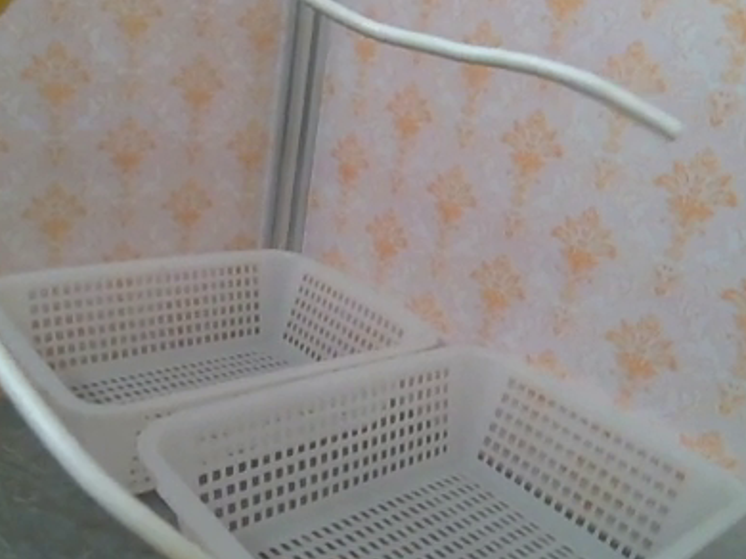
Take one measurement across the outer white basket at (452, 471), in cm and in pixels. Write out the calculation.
Actual size ≈ 34.1 cm
Edges: (167, 417), (710, 541)
Size in the image = √((710 - 167)² + (541 - 417)²) = 557 px
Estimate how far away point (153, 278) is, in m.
0.75
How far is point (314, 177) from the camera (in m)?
0.83
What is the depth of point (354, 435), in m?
0.58
